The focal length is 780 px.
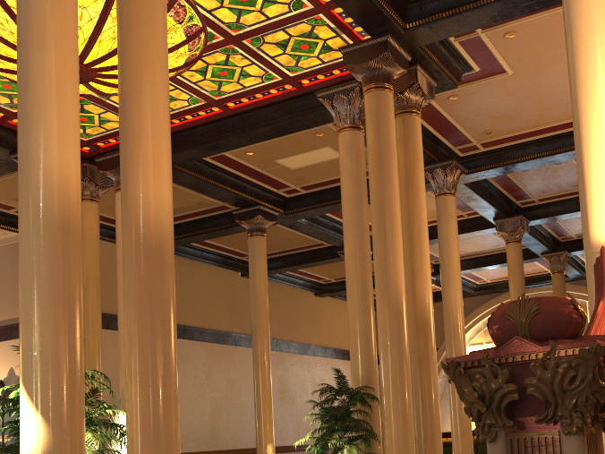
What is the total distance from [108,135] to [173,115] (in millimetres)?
1263

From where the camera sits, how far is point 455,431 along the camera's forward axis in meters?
12.3

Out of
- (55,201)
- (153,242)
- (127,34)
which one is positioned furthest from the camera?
(127,34)

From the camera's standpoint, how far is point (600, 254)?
3834 millimetres

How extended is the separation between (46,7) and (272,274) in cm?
1615

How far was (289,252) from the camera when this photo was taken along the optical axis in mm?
20205

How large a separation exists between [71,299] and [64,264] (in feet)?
0.68

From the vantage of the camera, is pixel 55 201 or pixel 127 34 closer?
pixel 55 201

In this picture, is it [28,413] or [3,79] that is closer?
[28,413]

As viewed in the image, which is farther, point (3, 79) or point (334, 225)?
point (334, 225)

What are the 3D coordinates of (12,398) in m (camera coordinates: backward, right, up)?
(-5.67, -2.03, -1.22)

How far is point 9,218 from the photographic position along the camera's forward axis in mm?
16319

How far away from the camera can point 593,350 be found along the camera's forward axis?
1977mm

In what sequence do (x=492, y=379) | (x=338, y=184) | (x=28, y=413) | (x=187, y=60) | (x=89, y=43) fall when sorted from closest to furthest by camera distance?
(x=492, y=379) < (x=28, y=413) < (x=89, y=43) < (x=187, y=60) < (x=338, y=184)

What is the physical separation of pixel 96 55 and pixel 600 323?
7.33 m

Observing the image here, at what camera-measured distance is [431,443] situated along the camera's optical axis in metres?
9.03

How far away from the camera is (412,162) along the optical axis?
32.8ft

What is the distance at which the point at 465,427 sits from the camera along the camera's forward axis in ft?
40.4

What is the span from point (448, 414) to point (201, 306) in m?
10.5

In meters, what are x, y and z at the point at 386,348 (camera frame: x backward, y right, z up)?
(-8.69, 0.96, -1.36)

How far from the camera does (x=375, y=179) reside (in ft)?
30.3

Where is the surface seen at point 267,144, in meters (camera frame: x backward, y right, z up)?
(-13.34, -0.57, 1.31)

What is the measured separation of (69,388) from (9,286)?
14.1 metres
